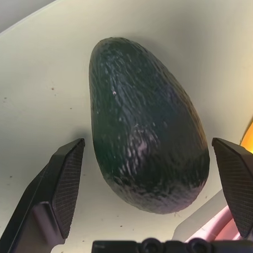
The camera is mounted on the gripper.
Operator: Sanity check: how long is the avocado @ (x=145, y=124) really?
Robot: 9.2 cm
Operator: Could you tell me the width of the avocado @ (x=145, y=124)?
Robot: 5.4 cm
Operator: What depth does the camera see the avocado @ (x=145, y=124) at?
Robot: 9.6 cm
